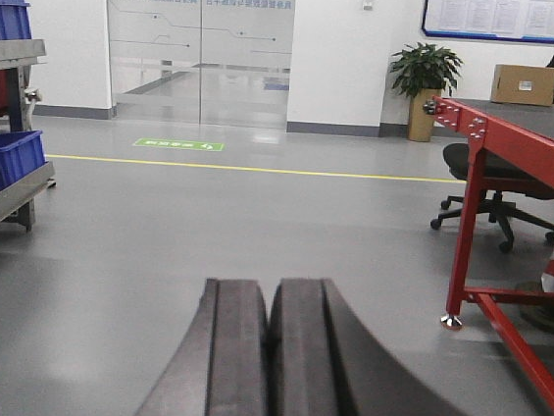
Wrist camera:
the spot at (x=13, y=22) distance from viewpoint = 1.79 metres.
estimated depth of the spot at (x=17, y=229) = 2.30 metres.
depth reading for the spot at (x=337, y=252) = 2.27 metres.
